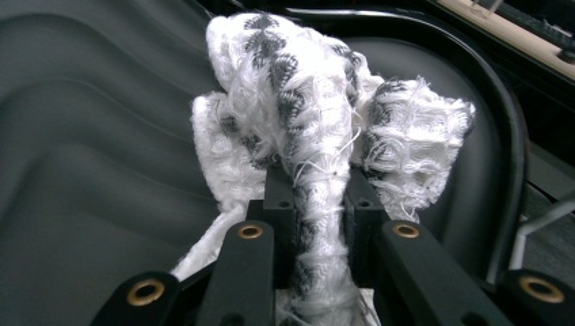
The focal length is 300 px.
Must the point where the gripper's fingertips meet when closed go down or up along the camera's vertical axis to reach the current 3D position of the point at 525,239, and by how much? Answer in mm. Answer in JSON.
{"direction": "down", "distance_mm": 368}

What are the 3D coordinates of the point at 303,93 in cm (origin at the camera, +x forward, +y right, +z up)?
(8.5, 0.5, 2.0)

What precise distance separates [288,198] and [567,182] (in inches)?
66.96

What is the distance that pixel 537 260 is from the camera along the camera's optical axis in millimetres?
1371

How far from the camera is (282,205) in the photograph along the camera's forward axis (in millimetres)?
80

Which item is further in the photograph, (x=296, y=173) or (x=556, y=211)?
(x=556, y=211)

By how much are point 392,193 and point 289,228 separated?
0.141ft

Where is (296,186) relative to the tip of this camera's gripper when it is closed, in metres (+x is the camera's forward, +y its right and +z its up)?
(-0.026, -0.006, 0.000)

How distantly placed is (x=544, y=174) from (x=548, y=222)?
21.4 centimetres

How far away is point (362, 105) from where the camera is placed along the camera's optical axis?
10.7cm

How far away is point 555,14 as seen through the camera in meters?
1.052

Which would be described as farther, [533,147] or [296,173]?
[533,147]

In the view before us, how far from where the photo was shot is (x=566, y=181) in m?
1.271

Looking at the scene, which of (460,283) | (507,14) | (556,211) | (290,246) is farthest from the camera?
(556,211)

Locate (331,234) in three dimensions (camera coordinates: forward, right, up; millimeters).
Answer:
(82, 12, -20)

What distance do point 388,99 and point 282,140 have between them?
0.037 meters

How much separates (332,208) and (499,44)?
0.928m

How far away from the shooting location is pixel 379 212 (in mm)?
78

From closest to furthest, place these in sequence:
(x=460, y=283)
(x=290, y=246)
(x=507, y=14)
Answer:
(x=460, y=283), (x=290, y=246), (x=507, y=14)

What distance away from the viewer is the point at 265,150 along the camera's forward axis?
4.02 inches

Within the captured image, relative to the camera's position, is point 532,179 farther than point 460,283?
Yes

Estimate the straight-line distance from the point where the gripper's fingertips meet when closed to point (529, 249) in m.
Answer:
1.775

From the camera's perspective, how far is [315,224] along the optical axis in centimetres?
8.2

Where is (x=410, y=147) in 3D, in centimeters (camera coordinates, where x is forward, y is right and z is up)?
(9.6, 4.0, 0.5)

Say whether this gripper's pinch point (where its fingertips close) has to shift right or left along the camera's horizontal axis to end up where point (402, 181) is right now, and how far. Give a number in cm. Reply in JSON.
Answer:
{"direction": "right", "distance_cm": 3.0}

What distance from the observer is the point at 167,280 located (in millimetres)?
60

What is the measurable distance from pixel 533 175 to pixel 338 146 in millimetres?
1687
